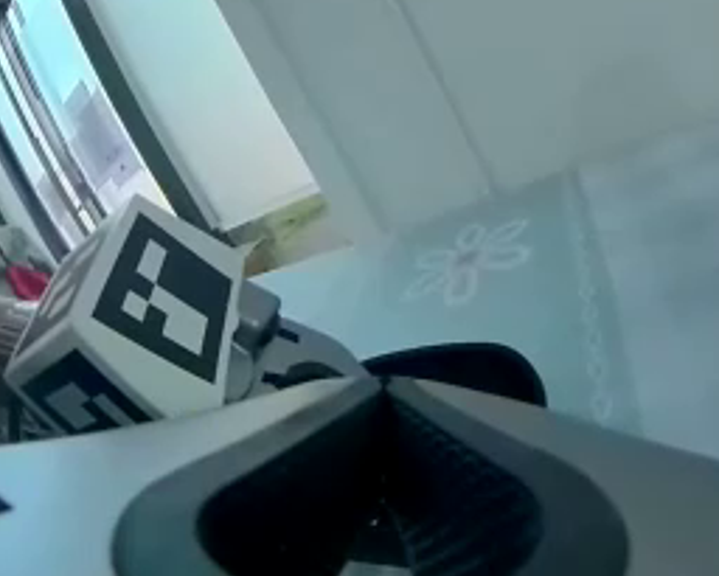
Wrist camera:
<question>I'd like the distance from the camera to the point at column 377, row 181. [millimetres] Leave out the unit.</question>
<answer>904</answer>
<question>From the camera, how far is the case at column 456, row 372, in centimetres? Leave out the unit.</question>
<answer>27</answer>
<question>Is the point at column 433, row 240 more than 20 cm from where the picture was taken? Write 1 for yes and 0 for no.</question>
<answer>1</answer>
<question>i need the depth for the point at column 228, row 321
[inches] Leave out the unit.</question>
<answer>7</answer>
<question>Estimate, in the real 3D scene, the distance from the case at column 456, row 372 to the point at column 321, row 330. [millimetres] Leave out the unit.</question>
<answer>265</answer>
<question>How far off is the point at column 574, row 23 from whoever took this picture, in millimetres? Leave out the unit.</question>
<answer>546</answer>
